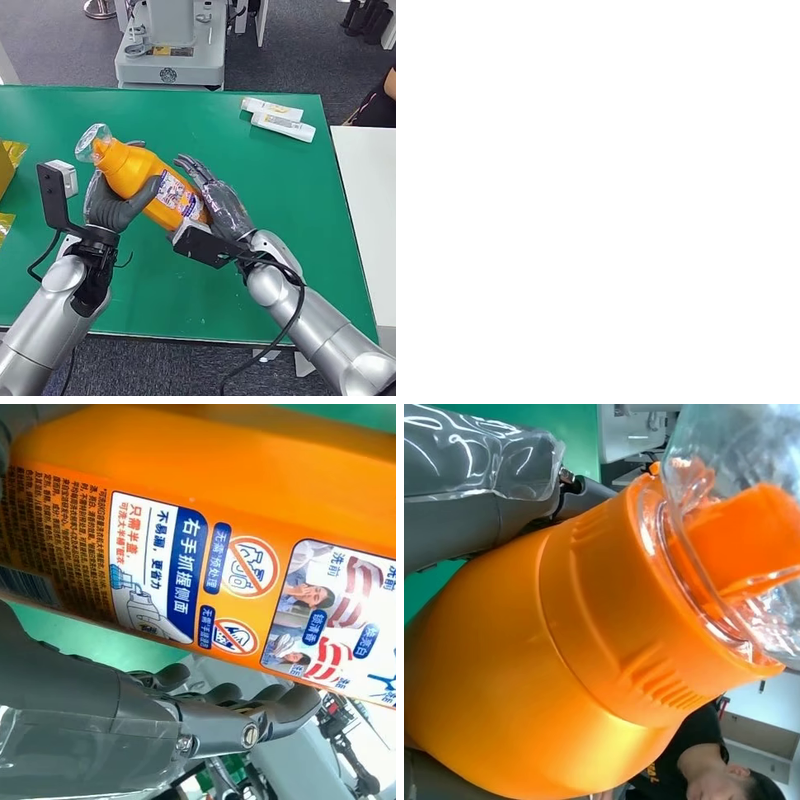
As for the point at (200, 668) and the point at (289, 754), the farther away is the point at (200, 668).
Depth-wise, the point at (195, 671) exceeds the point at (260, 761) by 213mm.
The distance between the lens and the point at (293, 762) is 1163mm.
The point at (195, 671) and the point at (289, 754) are 468mm apart.
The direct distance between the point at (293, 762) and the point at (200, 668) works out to 471mm.
